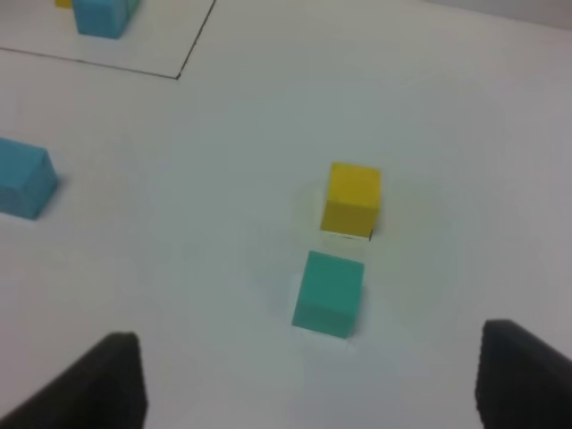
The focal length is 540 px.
Seen from the wrist camera, the scattered blocks at x=328, y=293 is offset from the fingertips by 2.6 cm right.
The along-axis distance from the fingertips to the scattered blocks at x=328, y=293 works out to 21.1 cm.
